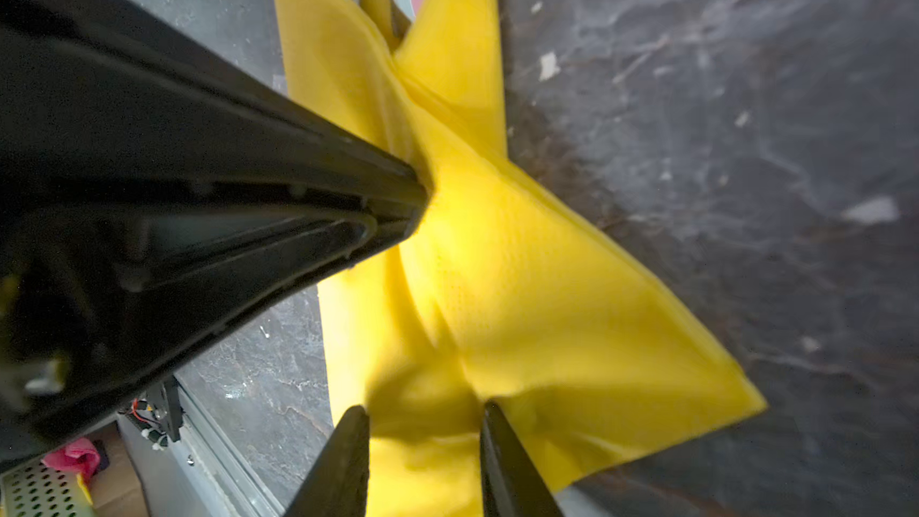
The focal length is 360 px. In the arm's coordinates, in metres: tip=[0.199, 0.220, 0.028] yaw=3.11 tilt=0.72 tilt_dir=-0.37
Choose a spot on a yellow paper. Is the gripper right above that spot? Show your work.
Yellow paper: pixel (506, 307)
Going straight down, the gripper lands at: (432, 419)
Gap right in the picture ≈ 0.017 m
Gap up in the picture ≈ 0.035 m
Picture right, in the arm's axes = (cos(yaw), sin(yaw)) = (cos(3.11), sin(3.11)) = (-1.000, 0.032)
Picture up, in the arm's axes = (-sin(yaw), cos(yaw)) = (-0.032, -1.000)
Move = gap right · picture right + gap up · picture up = 0.017 · (-1.000, 0.032) + 0.035 · (-0.032, -1.000) = (-0.018, -0.034) m
New position = tip + move = (0.199, 0.220) + (-0.018, -0.034) = (0.181, 0.186) m
Length of the move = √((-0.018)² + (-0.034)²) = 0.038 m
Lined up (within 0.02 m)? 0.038 ≥ 0.02, so no
